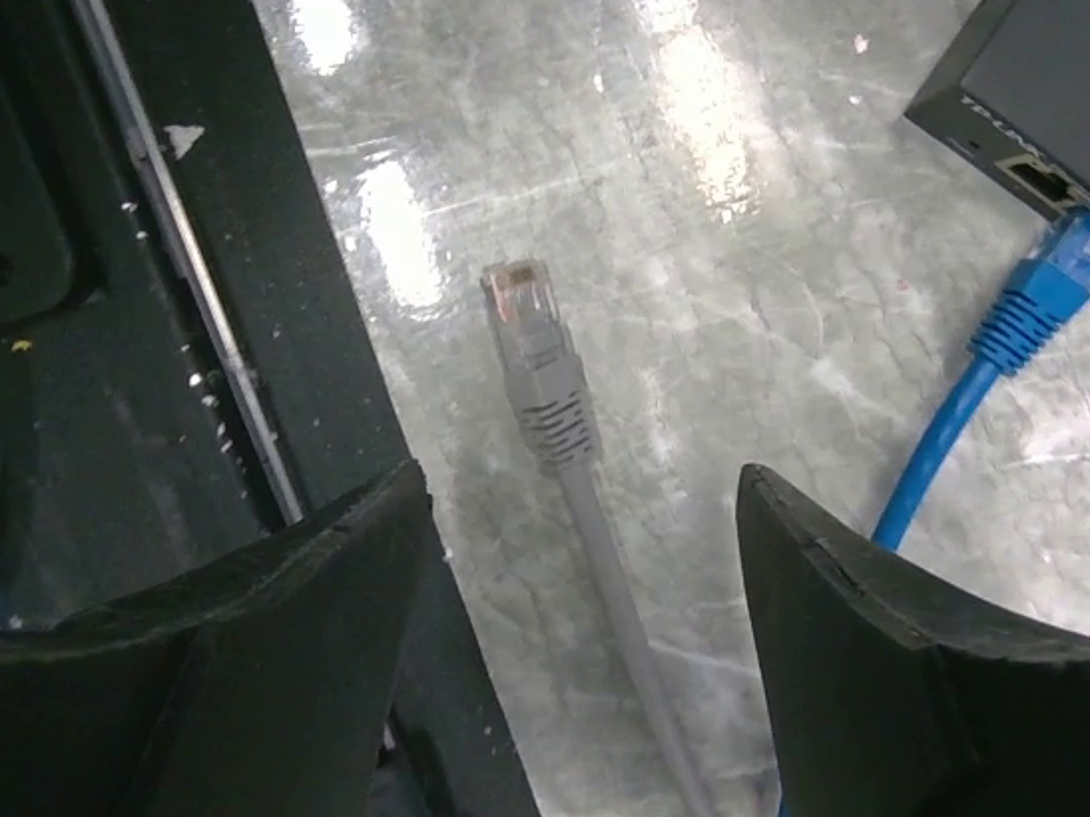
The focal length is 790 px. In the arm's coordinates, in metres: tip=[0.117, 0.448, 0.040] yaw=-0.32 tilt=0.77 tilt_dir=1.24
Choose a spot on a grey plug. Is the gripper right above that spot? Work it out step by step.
Grey plug: pixel (533, 341)
Going straight down, the gripper lands at: (581, 457)
Gap right in the image ≈ -0.011 m
Gap up in the image ≈ 0.026 m
Image right, in the arm's axes = (cos(yaw), sin(yaw)) = (cos(-0.32), sin(-0.32)) = (0.949, -0.315)
Image up, in the arm's axes = (-sin(yaw), cos(yaw)) = (0.315, 0.949)
Move = gap right * image right + gap up * image up = -0.011 * (0.949, -0.315) + 0.026 * (0.315, 0.949) = (-0.002, 0.028) m
Goal = tip + move = (0.117, 0.448) + (-0.002, 0.028) = (0.115, 0.476) m
Length of the move = sqrt((-0.002)^2 + 0.028^2) = 0.028 m
Lined up (within 0.02 m)? 0.028 >= 0.02, so no
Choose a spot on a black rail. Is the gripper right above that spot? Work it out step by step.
Black rail: pixel (194, 272)
Going straight down, the gripper lands at: (581, 457)
Gap right in the image ≈ -0.084 m
Gap up in the image ≈ 0.041 m
Image right, in the arm's axes = (cos(yaw), sin(yaw)) = (cos(-0.32), sin(-0.32)) = (0.949, -0.315)
Image up, in the arm's axes = (-sin(yaw), cos(yaw)) = (0.315, 0.949)
Move = gap right * image right + gap up * image up = -0.084 * (0.949, -0.315) + 0.041 * (0.315, 0.949) = (-0.067, 0.065) m
Goal = tip + move = (0.117, 0.448) + (-0.067, 0.065) = (0.050, 0.513) m
Length of the move = sqrt((-0.067)^2 + 0.065^2) = 0.093 m
Lined up (within 0.02 m)? 0.093 >= 0.02, so no
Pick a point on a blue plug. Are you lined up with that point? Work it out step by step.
Blue plug: pixel (1051, 281)
Going straight down, the gripper lands at: (581, 457)
Gap right in the image ≈ 0.093 m
Gap up in the image ≈ 0.038 m
Image right, in the arm's axes = (cos(yaw), sin(yaw)) = (cos(-0.32), sin(-0.32)) = (0.949, -0.315)
Image up, in the arm's axes = (-sin(yaw), cos(yaw)) = (0.315, 0.949)
Move = gap right * image right + gap up * image up = 0.093 * (0.949, -0.315) + 0.038 * (0.315, 0.949) = (0.100, 0.007) m
Goal = tip + move = (0.117, 0.448) + (0.100, 0.007) = (0.217, 0.455) m
Length of the move = sqrt(0.100^2 + 0.007^2) = 0.100 m
Lined up (within 0.02 m)? 0.100 >= 0.02, so no
